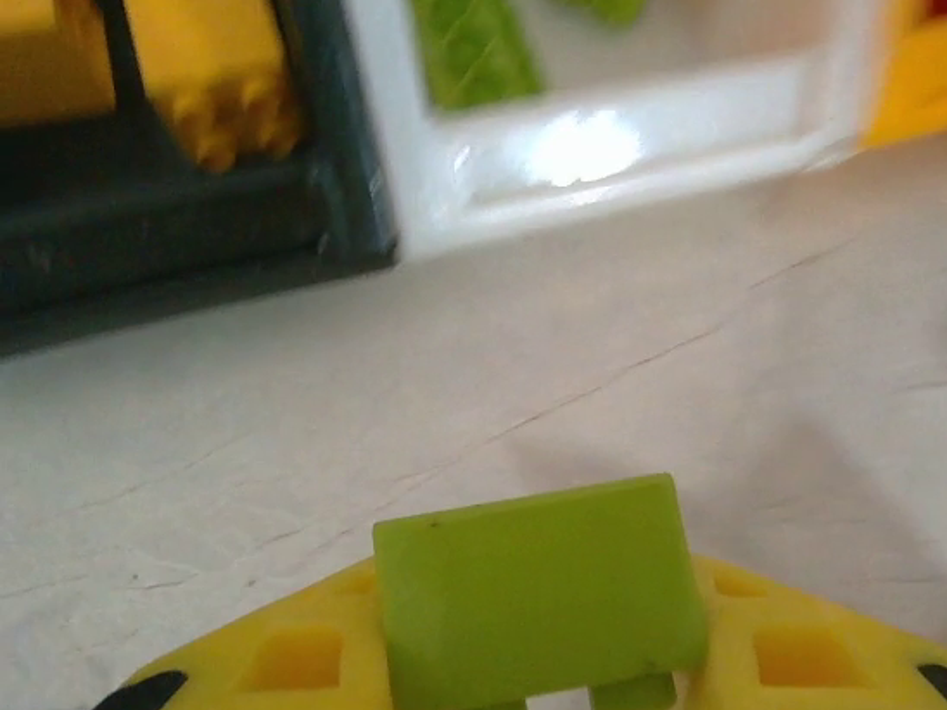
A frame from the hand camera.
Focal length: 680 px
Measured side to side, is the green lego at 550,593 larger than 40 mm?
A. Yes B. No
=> B. No
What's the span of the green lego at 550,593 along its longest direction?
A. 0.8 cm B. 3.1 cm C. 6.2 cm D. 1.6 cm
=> B. 3.1 cm
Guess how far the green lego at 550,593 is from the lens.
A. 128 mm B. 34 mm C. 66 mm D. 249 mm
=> C. 66 mm
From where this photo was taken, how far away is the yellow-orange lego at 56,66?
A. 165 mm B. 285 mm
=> A. 165 mm
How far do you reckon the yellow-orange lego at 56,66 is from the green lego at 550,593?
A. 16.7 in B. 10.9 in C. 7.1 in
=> C. 7.1 in
